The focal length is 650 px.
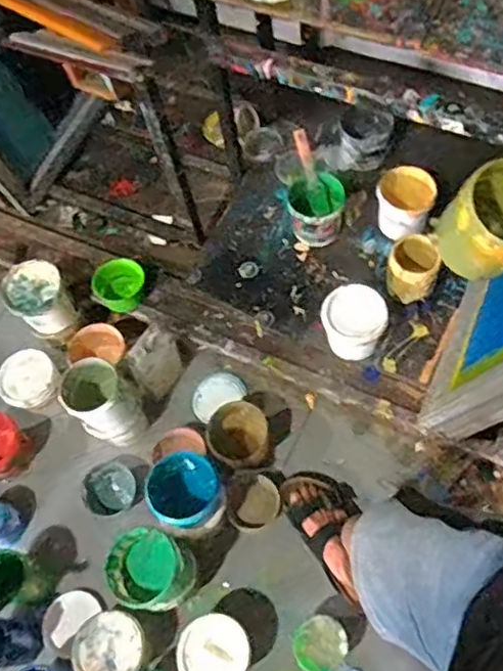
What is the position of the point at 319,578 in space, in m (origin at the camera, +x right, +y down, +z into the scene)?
(0.136, 0.481, 1.311)

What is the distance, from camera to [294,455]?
1.433 meters

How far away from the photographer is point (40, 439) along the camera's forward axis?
4.844 feet

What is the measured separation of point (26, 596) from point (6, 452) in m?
0.295

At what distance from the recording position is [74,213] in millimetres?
1629

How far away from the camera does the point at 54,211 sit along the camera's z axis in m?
1.605

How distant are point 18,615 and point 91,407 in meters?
0.412

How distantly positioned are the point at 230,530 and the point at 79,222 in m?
0.831

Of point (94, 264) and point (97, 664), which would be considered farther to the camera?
point (94, 264)

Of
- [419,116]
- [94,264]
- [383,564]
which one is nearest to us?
[383,564]

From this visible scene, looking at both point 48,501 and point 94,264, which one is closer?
point 48,501

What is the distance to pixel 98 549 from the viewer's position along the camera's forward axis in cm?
144.1

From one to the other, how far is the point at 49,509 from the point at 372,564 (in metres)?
0.904

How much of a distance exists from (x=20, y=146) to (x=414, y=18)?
3.220 ft

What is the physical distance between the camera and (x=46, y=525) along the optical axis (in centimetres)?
142.1

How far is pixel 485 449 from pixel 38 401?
919mm

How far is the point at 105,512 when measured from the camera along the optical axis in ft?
4.626

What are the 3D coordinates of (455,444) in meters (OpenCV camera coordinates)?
(0.417, 0.223, 1.325)

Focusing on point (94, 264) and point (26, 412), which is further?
point (94, 264)

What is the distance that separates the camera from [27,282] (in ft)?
5.036

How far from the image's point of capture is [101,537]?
1449mm

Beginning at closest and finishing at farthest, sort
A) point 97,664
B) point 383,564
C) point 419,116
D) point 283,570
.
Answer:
point 383,564
point 419,116
point 97,664
point 283,570

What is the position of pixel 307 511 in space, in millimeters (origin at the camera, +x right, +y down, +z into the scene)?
(113, 356, 1332)
